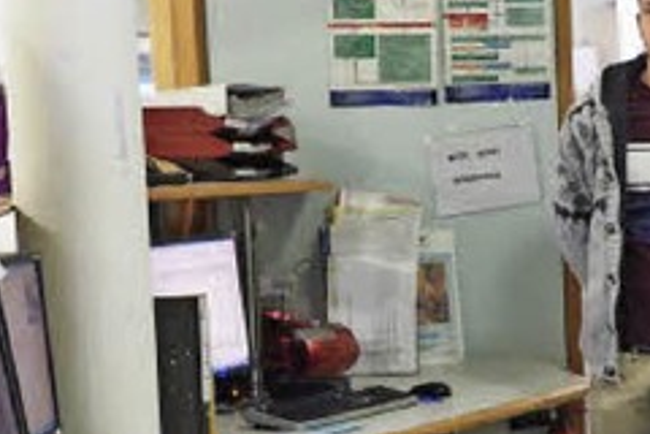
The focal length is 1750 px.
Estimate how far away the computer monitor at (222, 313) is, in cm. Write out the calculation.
Opposite edges: (196, 240), (214, 374)
Physical size ≈ 29.4 cm
Size in the image = √((214 − 196)² + (374 − 240)²) = 135 px
Distance from the camera = focal length × physical size ÷ size in the image = 1750 × 29.4 ÷ 135 = 381.1 cm
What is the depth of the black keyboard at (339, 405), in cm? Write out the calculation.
Opposite edges: (246, 422), (409, 391)
Physical size ≈ 35.5 cm
Size in the image = √((409 − 246)² + (422 − 391)²) = 166 px
Distance from the camera = focal length × physical size ÷ size in the image = 1750 × 35.5 ÷ 166 = 374.2 cm
